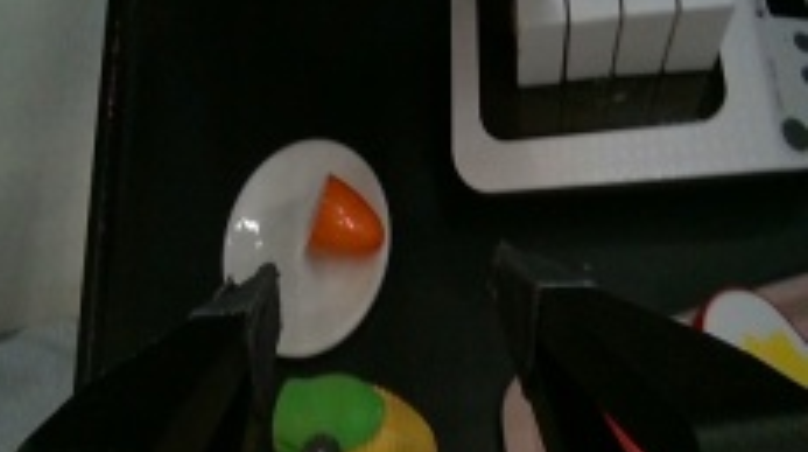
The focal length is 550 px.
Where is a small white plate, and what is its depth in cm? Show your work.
Position in the image: (323, 299)
Endpoints: (259, 169), (364, 313)
Size in the image = sqrt((364 - 259)**2 + (313 - 169)**2) = 178 px
Physical size ~ 9.5 cm
Distance = focal length * physical size / size in the image = 550 * 9.5 / 178 = 29.4 cm
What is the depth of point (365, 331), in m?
0.293
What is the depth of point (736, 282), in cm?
25.6
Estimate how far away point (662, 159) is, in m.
0.250
